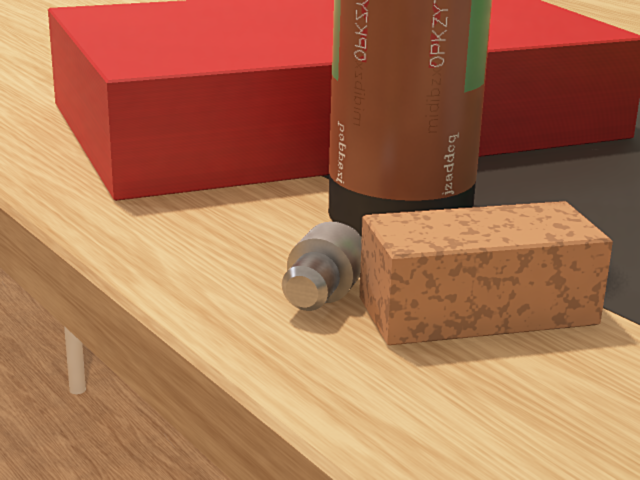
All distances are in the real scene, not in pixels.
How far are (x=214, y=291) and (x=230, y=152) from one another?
0.277 ft

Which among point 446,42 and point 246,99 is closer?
point 446,42

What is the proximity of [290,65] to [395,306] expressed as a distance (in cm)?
13.1

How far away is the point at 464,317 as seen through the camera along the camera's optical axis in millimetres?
285

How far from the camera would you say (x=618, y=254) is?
34.2 centimetres

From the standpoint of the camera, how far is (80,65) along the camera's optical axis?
0.40m

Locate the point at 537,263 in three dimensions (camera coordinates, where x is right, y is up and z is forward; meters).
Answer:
(0.058, -0.006, 0.283)

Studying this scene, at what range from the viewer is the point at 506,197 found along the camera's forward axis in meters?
0.39

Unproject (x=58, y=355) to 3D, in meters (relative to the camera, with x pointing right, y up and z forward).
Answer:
(-0.485, -0.214, 1.964)

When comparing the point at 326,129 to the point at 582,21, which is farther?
the point at 582,21

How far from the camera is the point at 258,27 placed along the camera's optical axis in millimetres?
432

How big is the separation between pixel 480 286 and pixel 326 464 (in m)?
0.07

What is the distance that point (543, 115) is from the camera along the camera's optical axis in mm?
428

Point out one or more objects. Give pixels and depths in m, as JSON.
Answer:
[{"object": "box", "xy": [272, 86], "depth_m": 0.378}]

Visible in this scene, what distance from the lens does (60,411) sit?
1.79m

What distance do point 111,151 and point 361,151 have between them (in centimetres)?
8.9

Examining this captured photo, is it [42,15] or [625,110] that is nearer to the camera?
[625,110]

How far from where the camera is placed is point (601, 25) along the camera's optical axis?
1.481 feet
